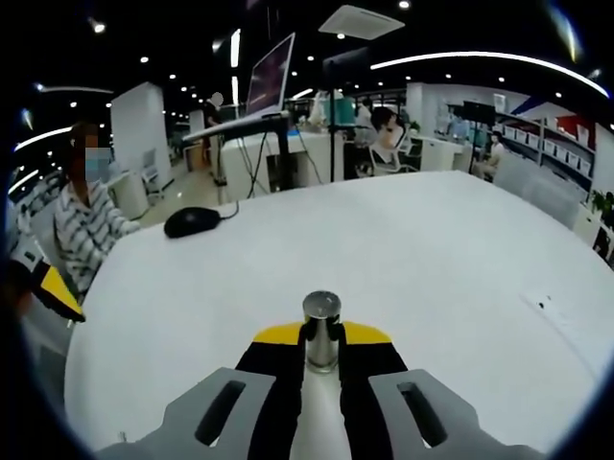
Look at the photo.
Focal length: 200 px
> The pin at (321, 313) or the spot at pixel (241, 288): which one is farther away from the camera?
The spot at pixel (241, 288) is more distant.
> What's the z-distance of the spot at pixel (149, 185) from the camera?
258.7 cm, roughly.
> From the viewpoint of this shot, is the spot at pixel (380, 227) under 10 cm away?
nope
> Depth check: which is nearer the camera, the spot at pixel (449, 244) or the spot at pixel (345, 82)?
I'd say the spot at pixel (449, 244).
